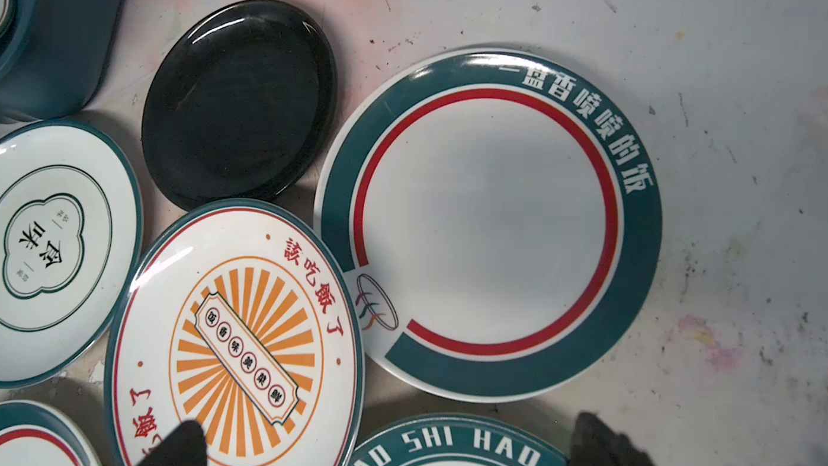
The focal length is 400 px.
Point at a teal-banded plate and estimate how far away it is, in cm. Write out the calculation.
Pixel: (488, 205)
Edges: (428, 61), (561, 382)
Apparent size = √((561 - 428)² + (382 - 61)²) = 347 px
True size ≈ 18.0 cm
Distance = focal length · true size / apparent size = 400 · 18.0 / 347 = 20.7 cm
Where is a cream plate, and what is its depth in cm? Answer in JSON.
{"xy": [236, 351], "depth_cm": 24.2}
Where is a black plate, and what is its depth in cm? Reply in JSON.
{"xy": [239, 107], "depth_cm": 28.8}
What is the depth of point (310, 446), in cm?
21.4
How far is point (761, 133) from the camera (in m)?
0.21
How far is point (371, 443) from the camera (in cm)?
20.5
